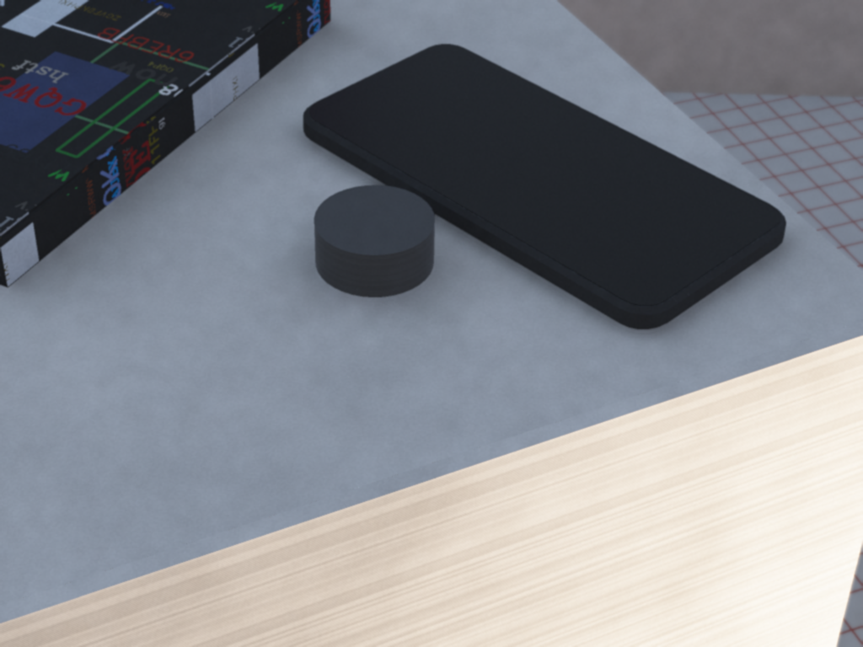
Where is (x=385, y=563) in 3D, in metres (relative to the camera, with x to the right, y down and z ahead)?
(-0.012, 0.062, 0.440)

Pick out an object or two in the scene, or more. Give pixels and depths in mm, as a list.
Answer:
- cap (374, 241): 482 mm

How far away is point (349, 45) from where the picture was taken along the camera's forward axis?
1.963 ft

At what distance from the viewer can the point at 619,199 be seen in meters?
0.513

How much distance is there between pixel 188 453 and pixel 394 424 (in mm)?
54

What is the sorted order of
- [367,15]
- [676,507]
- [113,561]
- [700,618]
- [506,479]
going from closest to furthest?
[113,561]
[506,479]
[676,507]
[700,618]
[367,15]

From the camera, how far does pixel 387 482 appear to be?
428 millimetres

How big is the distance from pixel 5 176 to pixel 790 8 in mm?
2789

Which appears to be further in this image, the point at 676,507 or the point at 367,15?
the point at 367,15

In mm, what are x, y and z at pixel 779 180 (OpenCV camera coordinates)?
(613, -252, 3013)

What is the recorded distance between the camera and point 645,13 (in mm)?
3135

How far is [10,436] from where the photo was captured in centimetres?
43.9

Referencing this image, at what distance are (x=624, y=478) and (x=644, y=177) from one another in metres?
0.105

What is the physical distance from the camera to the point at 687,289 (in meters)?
0.480

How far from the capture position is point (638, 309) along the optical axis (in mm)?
473

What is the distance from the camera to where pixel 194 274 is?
494 mm

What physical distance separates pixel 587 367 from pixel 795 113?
111.30 inches

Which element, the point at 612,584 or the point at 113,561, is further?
the point at 612,584
